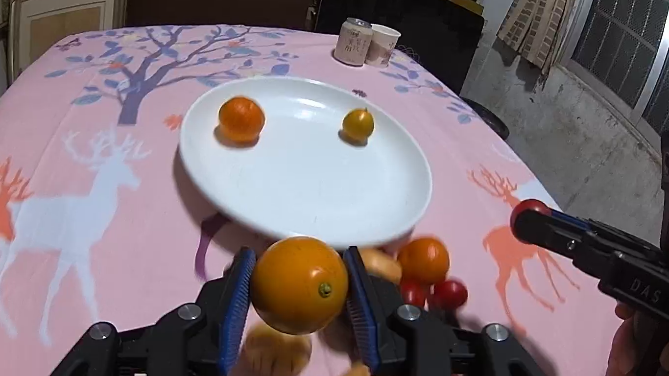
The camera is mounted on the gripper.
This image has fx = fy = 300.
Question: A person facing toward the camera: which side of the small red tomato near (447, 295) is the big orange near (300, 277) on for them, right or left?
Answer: right

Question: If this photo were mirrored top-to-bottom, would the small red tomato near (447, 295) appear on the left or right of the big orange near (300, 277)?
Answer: right

